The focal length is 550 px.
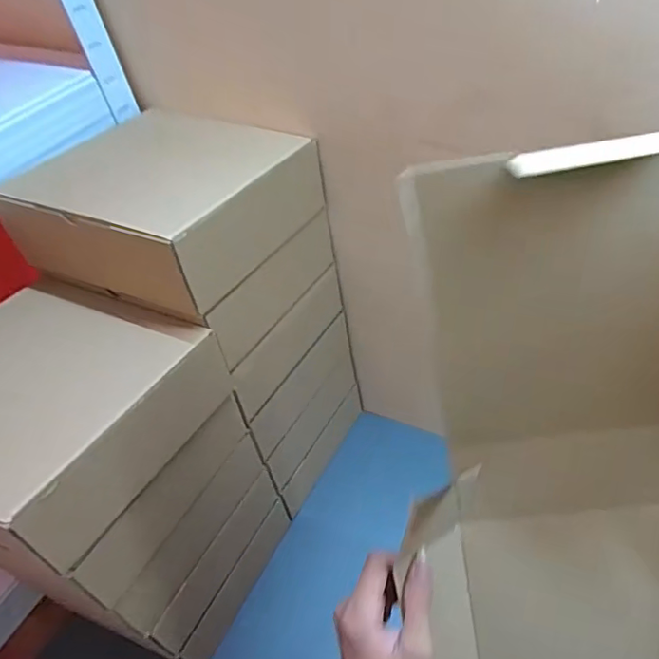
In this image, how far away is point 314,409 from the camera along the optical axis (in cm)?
74.6

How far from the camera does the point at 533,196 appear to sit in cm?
30.0

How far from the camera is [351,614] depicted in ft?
1.228

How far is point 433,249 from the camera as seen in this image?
319mm

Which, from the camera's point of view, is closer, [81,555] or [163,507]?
[81,555]

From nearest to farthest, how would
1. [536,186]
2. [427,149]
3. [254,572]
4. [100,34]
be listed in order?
[536,186], [427,149], [100,34], [254,572]

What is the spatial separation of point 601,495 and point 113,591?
0.410 metres

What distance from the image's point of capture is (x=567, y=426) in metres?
0.378

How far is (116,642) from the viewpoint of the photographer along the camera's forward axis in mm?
832

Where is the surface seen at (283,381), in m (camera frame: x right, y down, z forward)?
(-0.048, 0.065, 0.655)

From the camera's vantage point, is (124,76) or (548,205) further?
(124,76)

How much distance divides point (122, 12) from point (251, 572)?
2.053 ft

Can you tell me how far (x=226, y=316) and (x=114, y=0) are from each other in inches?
13.37

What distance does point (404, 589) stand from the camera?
386mm

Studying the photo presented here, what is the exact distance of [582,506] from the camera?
1.263 ft

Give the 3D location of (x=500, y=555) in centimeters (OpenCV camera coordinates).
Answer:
(14.1, 18.6, 41.4)

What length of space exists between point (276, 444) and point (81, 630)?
407mm

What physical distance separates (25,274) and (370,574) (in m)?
0.436

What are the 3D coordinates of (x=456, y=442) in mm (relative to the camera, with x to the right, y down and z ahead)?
(99, 88, 404)

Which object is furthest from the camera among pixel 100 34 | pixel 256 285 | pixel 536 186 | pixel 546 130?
pixel 100 34

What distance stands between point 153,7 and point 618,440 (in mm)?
613

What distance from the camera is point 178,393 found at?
0.489 meters
